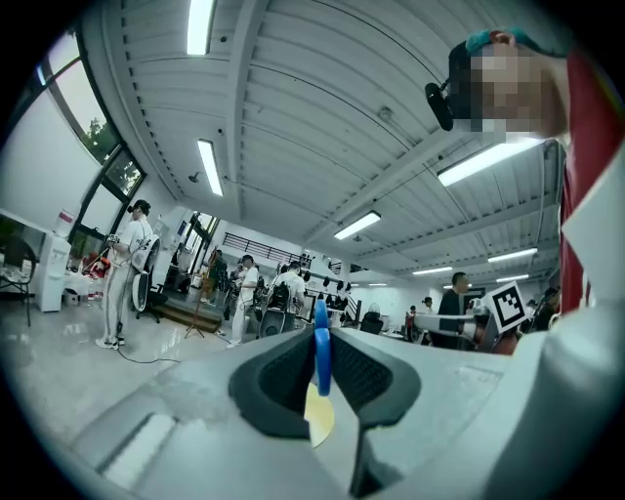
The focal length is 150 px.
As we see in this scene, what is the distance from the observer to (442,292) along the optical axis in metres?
4.09

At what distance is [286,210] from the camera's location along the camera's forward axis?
2964mm

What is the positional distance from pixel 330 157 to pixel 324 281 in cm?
261.8

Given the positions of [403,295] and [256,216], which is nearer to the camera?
[256,216]

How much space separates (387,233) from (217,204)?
13.369 feet

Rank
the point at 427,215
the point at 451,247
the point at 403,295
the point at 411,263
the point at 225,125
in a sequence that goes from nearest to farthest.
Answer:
the point at 225,125 < the point at 427,215 < the point at 451,247 < the point at 411,263 < the point at 403,295

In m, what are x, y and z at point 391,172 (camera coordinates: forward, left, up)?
(1.486, -0.882, 0.930)

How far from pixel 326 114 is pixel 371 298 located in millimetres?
5728

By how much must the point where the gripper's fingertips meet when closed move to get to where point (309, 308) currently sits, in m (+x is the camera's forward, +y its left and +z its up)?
(2.182, 0.108, -0.854)

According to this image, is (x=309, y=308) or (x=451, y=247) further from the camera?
(x=451, y=247)

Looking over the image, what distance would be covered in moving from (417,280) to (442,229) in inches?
119.24

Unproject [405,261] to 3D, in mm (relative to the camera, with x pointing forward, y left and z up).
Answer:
(3987, -2689, -274)

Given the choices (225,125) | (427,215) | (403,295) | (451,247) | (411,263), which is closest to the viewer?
(225,125)

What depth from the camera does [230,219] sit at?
131.09 inches

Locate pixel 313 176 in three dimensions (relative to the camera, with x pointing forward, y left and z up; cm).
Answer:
(197.1, 1.9, 108.5)

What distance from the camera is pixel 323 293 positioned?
11.344ft

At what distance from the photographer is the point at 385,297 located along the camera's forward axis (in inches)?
201.78

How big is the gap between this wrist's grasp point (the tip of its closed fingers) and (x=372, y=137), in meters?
1.78

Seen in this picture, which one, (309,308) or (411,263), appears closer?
(309,308)

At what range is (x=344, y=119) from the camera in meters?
1.14

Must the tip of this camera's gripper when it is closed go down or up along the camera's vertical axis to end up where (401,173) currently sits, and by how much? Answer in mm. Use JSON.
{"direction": "up", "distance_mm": 940}

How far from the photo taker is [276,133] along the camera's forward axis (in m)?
1.40

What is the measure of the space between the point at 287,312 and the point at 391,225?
7.869 feet

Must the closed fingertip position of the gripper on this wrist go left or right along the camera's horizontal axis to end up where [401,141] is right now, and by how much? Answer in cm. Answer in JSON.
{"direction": "right", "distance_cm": 88.5}

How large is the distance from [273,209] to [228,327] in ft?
9.19

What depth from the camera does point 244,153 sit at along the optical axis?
1726mm

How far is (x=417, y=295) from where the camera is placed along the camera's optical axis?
445.3cm
